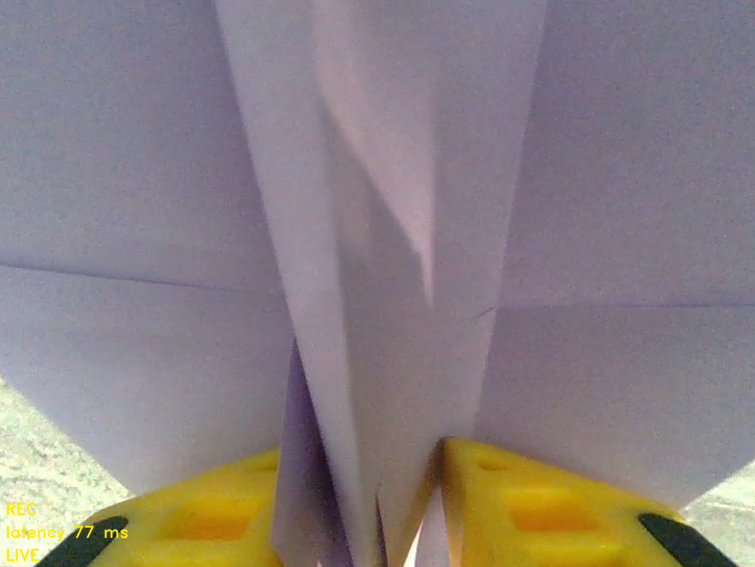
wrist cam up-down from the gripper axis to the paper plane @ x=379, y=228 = 4.4 cm up.
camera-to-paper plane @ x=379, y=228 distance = 8.2 cm.
